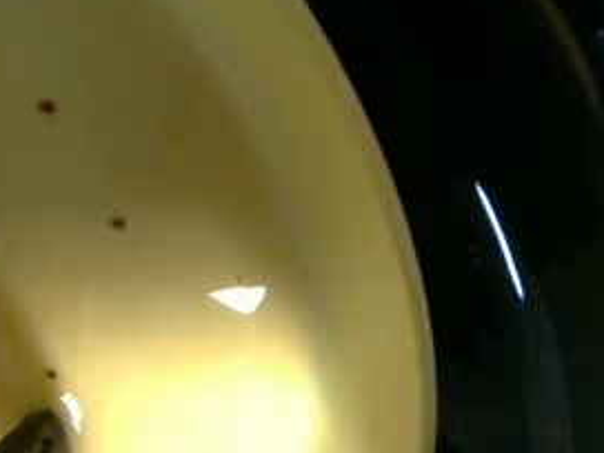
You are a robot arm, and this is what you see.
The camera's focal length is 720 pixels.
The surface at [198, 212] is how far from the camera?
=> approximately 8 cm
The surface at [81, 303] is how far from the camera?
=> approximately 9 cm
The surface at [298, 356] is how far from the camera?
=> approximately 9 cm
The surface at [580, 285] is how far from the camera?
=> approximately 9 cm
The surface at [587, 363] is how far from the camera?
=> approximately 10 cm
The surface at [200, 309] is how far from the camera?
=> approximately 9 cm
